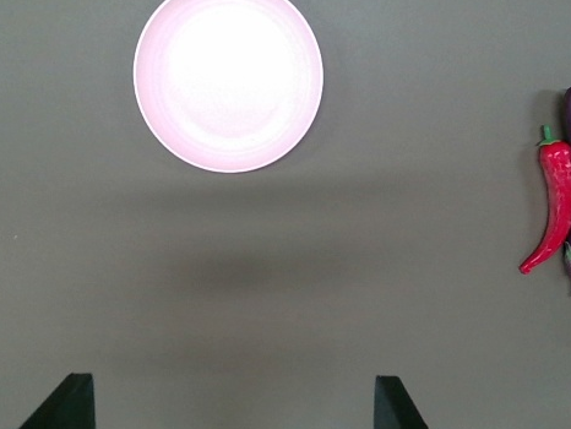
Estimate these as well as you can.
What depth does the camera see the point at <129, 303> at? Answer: around 56.8 cm
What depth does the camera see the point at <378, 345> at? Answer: around 59.5 cm
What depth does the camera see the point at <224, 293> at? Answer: around 57.0 cm
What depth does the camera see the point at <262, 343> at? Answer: around 58.8 cm
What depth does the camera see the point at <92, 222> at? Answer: around 54.1 cm
